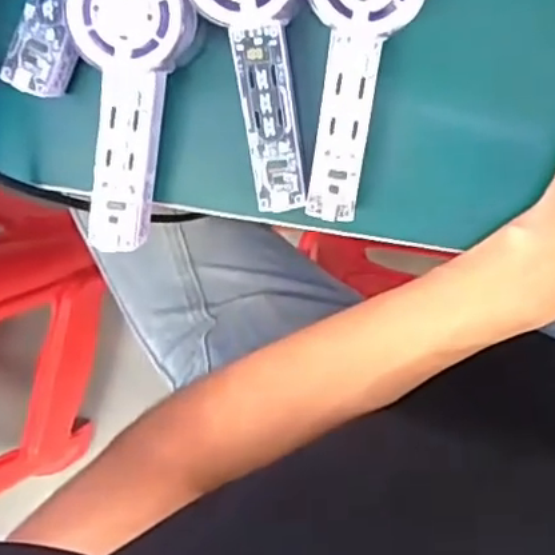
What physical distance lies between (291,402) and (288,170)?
12.0cm

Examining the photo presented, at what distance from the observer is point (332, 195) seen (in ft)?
1.28

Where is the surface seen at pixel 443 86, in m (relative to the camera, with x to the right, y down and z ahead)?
(0.100, -0.115, 0.443)

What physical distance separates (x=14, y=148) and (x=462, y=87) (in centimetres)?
26.2

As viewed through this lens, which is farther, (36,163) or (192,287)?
(192,287)

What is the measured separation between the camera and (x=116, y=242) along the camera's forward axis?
41.4cm

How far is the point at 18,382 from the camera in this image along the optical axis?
4.165ft

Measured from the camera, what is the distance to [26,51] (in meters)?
0.40

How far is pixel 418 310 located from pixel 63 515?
0.643 feet

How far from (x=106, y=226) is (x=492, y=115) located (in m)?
0.23

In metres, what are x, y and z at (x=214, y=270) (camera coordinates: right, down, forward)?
(-0.050, -0.007, 0.623)

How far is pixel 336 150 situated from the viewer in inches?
15.06

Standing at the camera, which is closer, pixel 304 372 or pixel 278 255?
pixel 304 372

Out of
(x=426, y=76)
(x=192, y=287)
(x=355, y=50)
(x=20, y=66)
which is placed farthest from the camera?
(x=192, y=287)

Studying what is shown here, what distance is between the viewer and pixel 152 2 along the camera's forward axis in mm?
363

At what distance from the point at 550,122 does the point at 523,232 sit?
0.314ft

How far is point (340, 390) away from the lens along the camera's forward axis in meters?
0.40

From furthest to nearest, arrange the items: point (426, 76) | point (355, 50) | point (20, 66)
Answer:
point (426, 76) > point (20, 66) > point (355, 50)

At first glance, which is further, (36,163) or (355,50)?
(36,163)

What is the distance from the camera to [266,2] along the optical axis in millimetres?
361

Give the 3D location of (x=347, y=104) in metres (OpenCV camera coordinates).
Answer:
(0.035, -0.087, 0.374)

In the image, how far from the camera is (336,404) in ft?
1.29

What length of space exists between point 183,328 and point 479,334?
0.962ft
